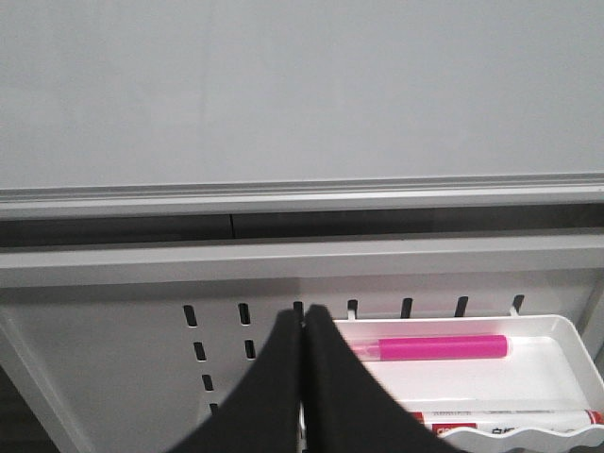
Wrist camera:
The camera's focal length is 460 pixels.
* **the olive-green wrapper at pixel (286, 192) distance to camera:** Not in the image
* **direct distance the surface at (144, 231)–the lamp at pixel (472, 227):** Not in the image
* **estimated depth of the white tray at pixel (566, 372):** 33.5 cm
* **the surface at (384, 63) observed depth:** 23.7 cm
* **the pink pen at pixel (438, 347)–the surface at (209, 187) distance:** 20.7 cm
